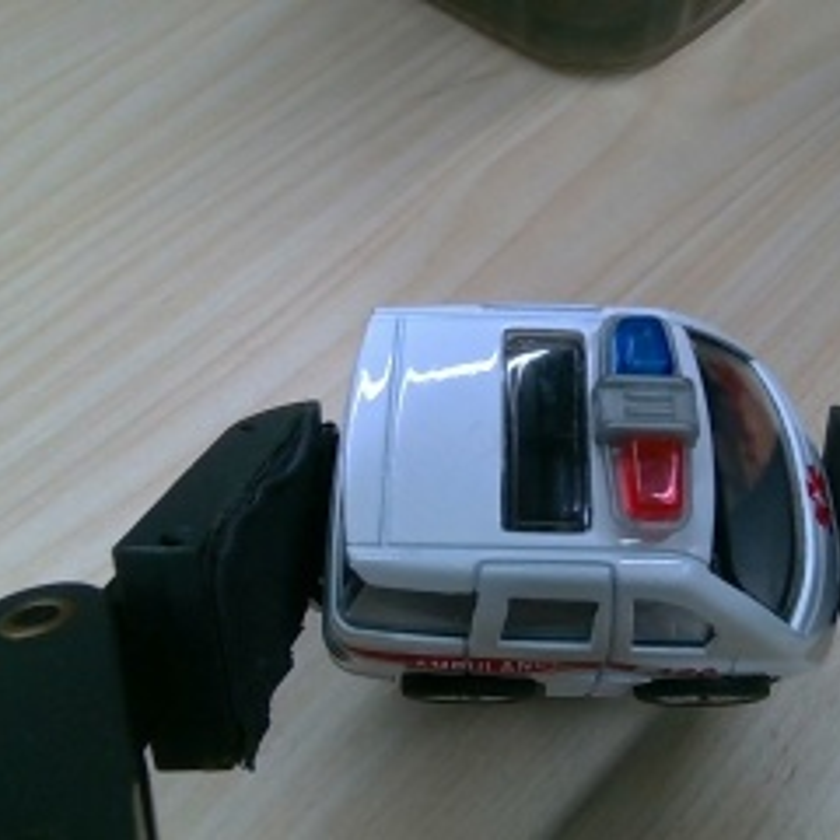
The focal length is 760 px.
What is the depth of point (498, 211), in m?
0.170
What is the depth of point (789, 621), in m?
0.076
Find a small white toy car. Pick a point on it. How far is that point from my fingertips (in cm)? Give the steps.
Where the fingertips would meet: at (575, 470), depth ≈ 11.4 cm
Small white toy car: at (586, 551), depth ≈ 7.1 cm
Ahead = object depth - fingertip depth = 7.1 - 11.4 = -4.3 cm
Right of the fingertips ≈ -0.3 cm
Down from the fingertips ≈ 0.5 cm
Distance = √(ahead² + right² + down²) = √((-4.3)² + (-0.3)² + 0.5²) = 4.3 cm
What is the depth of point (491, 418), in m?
0.078
